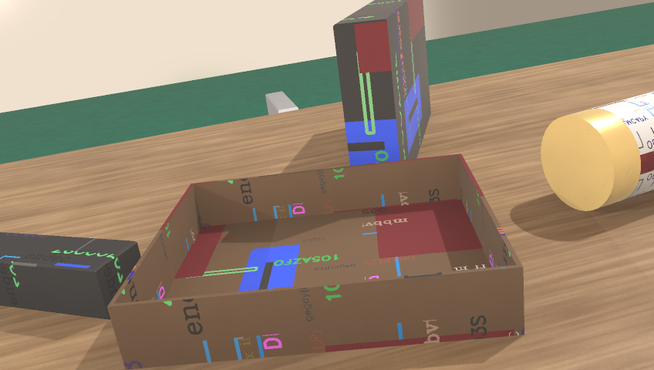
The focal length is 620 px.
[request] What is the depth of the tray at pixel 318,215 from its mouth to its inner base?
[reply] 2.3 cm
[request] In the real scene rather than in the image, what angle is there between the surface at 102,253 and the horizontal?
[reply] 0°
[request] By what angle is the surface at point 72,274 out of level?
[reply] 90°
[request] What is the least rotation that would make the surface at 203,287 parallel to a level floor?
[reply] 0°
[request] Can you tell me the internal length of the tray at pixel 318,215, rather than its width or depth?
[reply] 13.2 cm
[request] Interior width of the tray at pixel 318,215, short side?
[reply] 11.1 cm
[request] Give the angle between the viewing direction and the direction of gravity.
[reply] 70°
